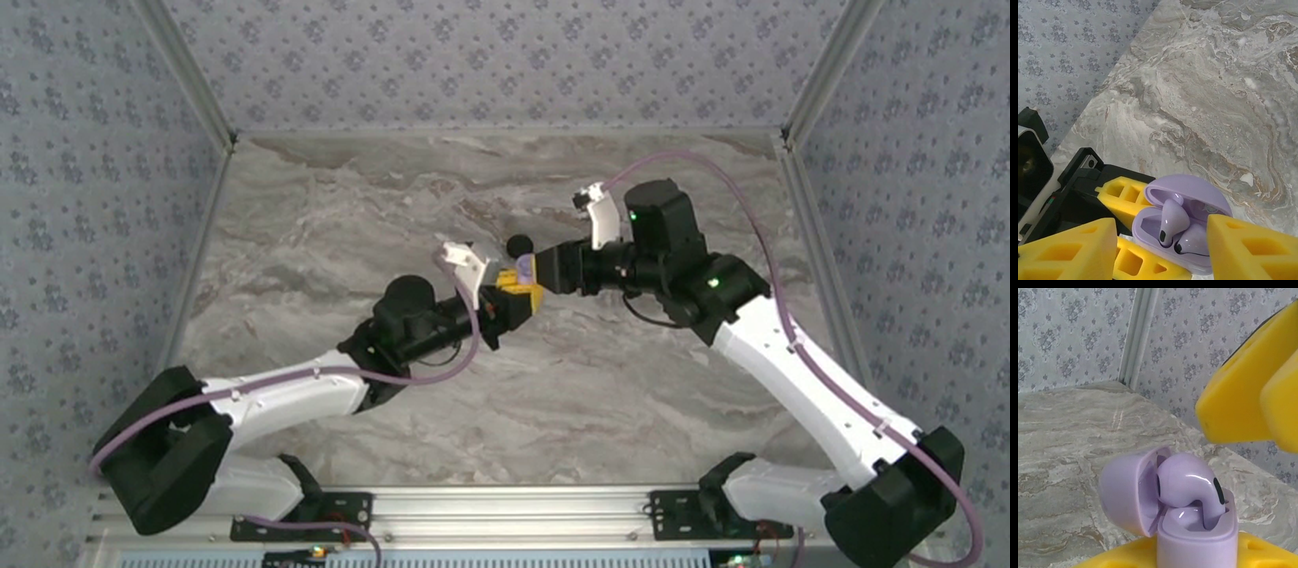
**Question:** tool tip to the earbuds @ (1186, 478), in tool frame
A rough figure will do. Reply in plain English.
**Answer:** Roughly 0cm left, 3cm up and 1cm back.

